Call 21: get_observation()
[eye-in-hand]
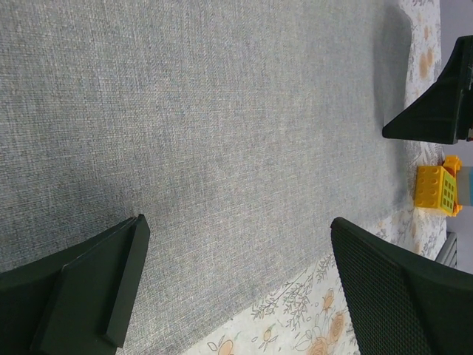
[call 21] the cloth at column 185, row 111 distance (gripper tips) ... 2.7 inches
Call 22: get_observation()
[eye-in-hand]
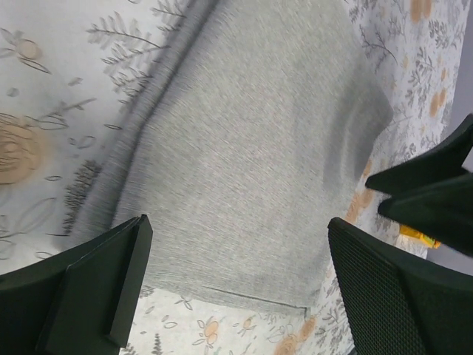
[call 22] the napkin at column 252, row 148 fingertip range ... 3.8 inches
